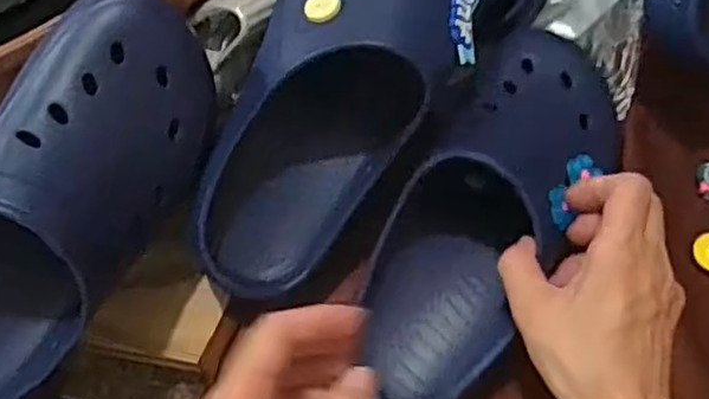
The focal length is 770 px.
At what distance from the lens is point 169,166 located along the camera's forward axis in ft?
1.415

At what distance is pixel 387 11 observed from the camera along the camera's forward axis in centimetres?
42.9

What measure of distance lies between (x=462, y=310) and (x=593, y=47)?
216mm

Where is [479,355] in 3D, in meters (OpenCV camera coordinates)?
(0.069, 0.086, 0.432)

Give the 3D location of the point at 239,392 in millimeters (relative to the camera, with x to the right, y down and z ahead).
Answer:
(-49, 82, 336)

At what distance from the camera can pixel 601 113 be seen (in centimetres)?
48.3

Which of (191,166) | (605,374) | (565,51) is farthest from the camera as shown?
(565,51)

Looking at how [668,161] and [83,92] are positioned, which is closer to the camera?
[83,92]

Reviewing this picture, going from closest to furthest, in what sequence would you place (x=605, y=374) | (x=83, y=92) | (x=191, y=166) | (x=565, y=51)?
1. (x=605, y=374)
2. (x=83, y=92)
3. (x=191, y=166)
4. (x=565, y=51)

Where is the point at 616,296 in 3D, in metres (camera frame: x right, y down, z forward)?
(0.123, 0.045, 0.368)

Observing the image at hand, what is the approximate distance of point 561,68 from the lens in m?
0.485

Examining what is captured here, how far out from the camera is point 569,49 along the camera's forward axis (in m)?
0.495

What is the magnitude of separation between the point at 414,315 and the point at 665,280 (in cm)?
14.1

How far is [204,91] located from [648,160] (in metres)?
0.296

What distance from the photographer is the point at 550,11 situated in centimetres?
54.0

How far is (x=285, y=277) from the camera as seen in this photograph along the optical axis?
1.506 ft

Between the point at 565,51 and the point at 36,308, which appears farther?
the point at 565,51

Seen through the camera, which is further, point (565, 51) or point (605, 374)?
point (565, 51)

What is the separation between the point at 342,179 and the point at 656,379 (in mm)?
206

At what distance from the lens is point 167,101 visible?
419 millimetres

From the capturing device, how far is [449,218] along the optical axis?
1.595ft

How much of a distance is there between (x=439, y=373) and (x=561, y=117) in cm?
17.0

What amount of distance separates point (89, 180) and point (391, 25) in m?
0.182
